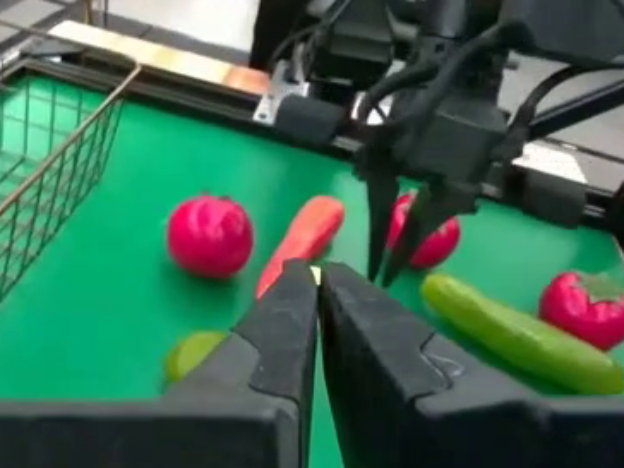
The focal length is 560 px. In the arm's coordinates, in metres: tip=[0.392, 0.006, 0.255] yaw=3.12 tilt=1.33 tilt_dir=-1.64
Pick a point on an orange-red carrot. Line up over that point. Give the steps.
Orange-red carrot: at (299, 244)
Where the gripper would land: below the image
Offset right in the image: about 0.061 m
Offset up in the image: about 0.282 m
Image right, in the arm's axes = (cos(yaw), sin(yaw)) = (cos(3.12), sin(3.12)) = (-1.000, 0.022)
Image up, in the arm's axes = (-sin(yaw), cos(yaw)) = (-0.022, -1.000)
Move = offset right * image right + offset up * image up = 0.061 * (-1.000, 0.022) + 0.282 * (-0.022, -1.000) = (-0.067, -0.281) m
Goal = tip + move = (0.392, 0.006) + (-0.067, -0.281) = (0.325, -0.275) m
Length of the move = sqrt((-0.067)^2 + (-0.281)^2) = 0.289 m
Lined up before moving (within 0.02 m)? 0.289 >= 0.02, so no
